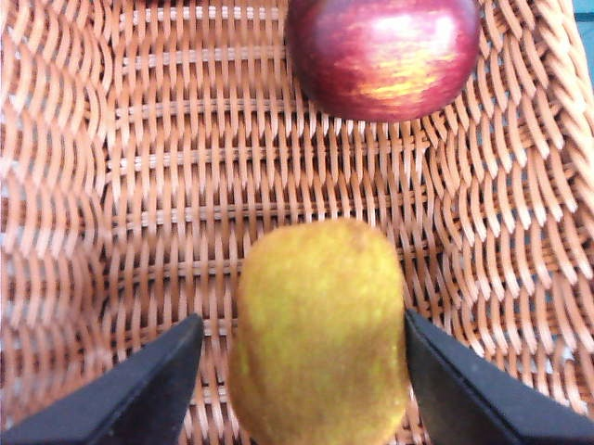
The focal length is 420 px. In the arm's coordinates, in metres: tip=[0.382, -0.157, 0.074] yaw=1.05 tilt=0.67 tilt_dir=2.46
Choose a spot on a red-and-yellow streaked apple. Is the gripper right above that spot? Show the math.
Red-and-yellow streaked apple: pixel (385, 51)
Going straight down, the gripper lands at: (307, 324)
Gap right in the picture ≈ 0.023 m
Gap up in the picture ≈ 0.081 m
Picture right, in the arm's axes = (cos(yaw), sin(yaw)) = (cos(1.05), sin(1.05)) = (0.498, 0.867)
Picture up, in the arm's axes = (-sin(yaw), cos(yaw)) = (-0.867, 0.498)
Move = gap right × picture right + gap up × picture up = 0.023 × (0.498, 0.867) + 0.081 × (-0.867, 0.498) = (-0.059, 0.060) m
Goal = tip + move = (0.382, -0.157) + (-0.059, 0.060) = (0.323, -0.097) m
Length of the move = √((-0.059)² + 0.060²) = 0.084 m
Lined up (within 0.02 m)? 0.084 ≥ 0.02, so no
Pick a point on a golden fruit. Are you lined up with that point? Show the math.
Golden fruit: pixel (320, 334)
Going straight down, the gripper lands at: (307, 324)
Gap right in the picture ≈ 0.002 m
Gap up in the picture ≈ -0.003 m
Picture right, in the arm's axes = (cos(yaw), sin(yaw)) = (cos(1.05), sin(1.05)) = (0.498, 0.867)
Picture up, in the arm's axes = (-sin(yaw), cos(yaw)) = (-0.867, 0.498)
Move = gap right × picture right + gap up × picture up = 0.002 × (0.498, 0.867) + (-0.003) × (-0.867, 0.498) = (0.004, 0.000) m
Goal = tip + move = (0.382, -0.157) + (0.004, 0.000) = (0.386, -0.157) m
Length of the move = √(0.004² + 0.000²) = 0.004 m
Lined up (within 0.02 m)? 0.004 < 0.02, so yes
